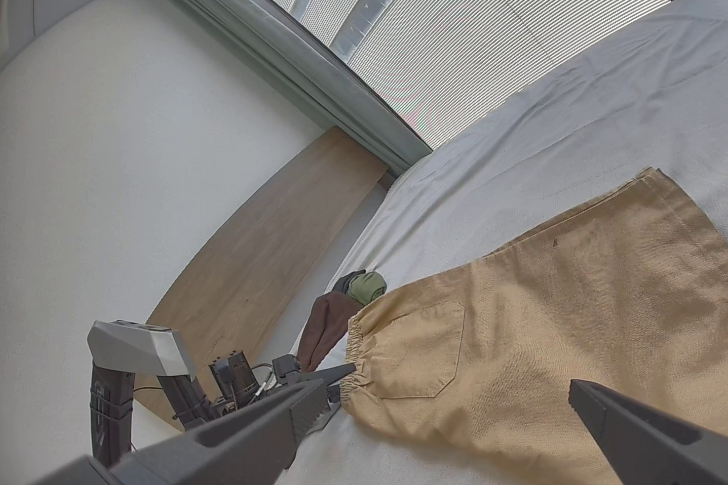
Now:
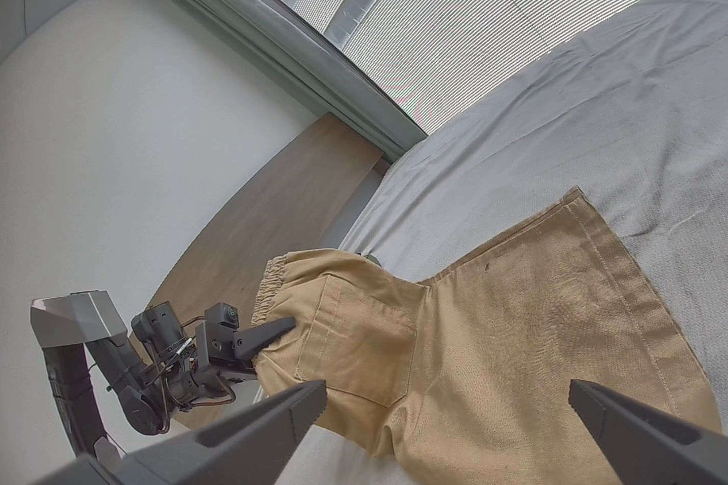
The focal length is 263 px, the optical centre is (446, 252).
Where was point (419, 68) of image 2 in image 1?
[424, 83]
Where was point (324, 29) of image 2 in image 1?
[331, 41]
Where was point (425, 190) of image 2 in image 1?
[431, 207]
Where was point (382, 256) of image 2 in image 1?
[388, 272]
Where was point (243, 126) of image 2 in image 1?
[250, 138]
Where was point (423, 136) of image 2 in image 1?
[428, 151]
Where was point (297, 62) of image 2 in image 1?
[303, 75]
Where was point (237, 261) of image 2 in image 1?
[242, 273]
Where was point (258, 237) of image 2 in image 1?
[263, 249]
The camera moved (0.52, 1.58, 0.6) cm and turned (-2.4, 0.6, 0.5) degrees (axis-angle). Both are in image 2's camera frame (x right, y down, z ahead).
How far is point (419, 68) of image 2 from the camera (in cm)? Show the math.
Match in image 1: (424, 83)
Lens distortion: too large to triangulate
Depth ≈ 107.8 cm
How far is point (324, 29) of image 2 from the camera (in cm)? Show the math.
Match in image 1: (331, 41)
Lens distortion: too large to triangulate
Depth ≈ 100.3 cm
